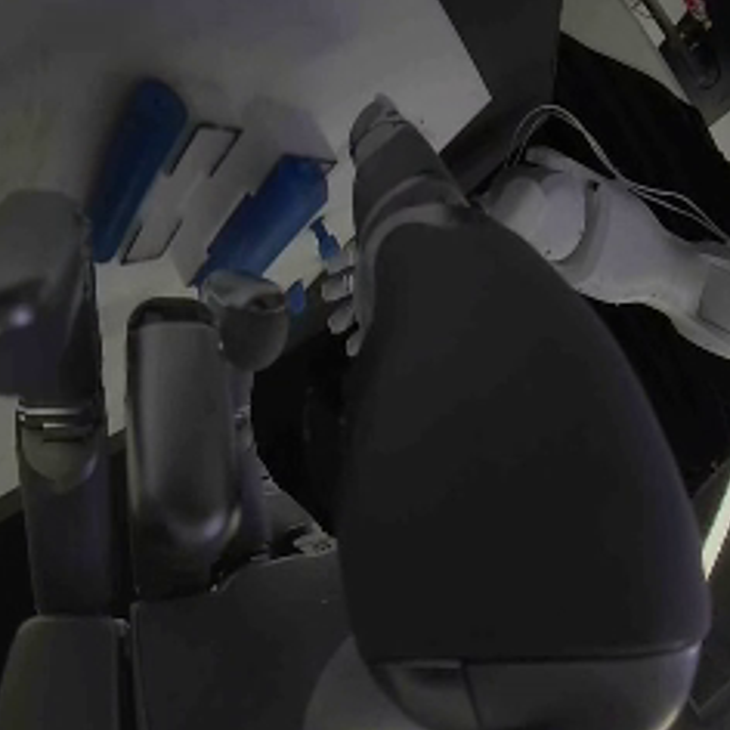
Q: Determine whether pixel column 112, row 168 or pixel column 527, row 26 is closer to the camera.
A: pixel column 112, row 168
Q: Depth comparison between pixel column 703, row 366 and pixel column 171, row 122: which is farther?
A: pixel column 703, row 366
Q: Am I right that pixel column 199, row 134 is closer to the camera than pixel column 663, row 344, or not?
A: yes
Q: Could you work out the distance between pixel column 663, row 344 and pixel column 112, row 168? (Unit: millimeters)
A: 1484
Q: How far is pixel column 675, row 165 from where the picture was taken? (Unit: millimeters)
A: 1048
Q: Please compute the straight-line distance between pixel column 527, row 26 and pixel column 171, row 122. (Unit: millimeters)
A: 246
